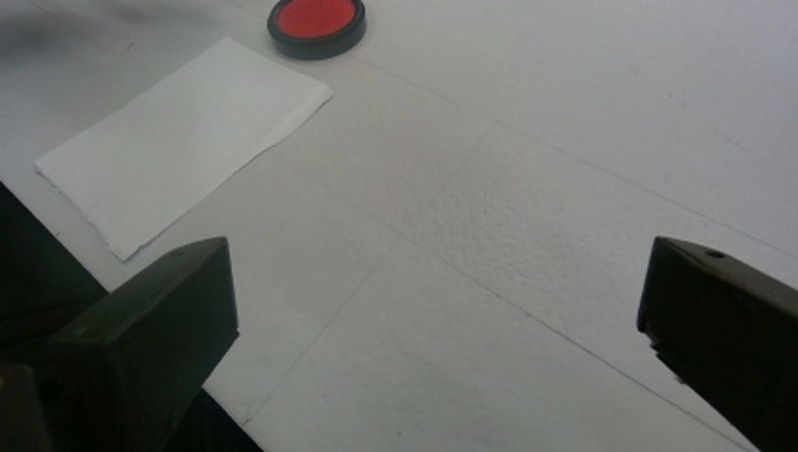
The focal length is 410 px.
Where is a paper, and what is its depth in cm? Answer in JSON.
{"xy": [140, 166], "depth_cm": 23.9}
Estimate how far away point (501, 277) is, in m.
0.188
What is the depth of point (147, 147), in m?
0.246
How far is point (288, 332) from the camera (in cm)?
18.3
